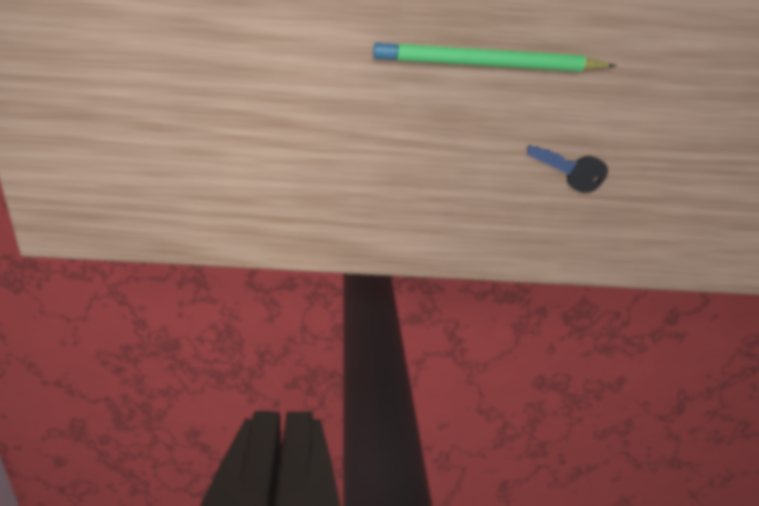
The fingertips would draw even with the spot at pixel (302, 26) after a forward move of 22.0 centimeters.
The key at (574, 169) lies roughly 27.0 centimeters from the fingertips.
The gripper-frame move from the fingertips to the pen at (485, 56) is 9.6 centimeters right, 6.5 centimeters up and 21.0 centimeters forward.
In the gripper's camera frame, the direction toward the spot at pixel (302, 26) is up.
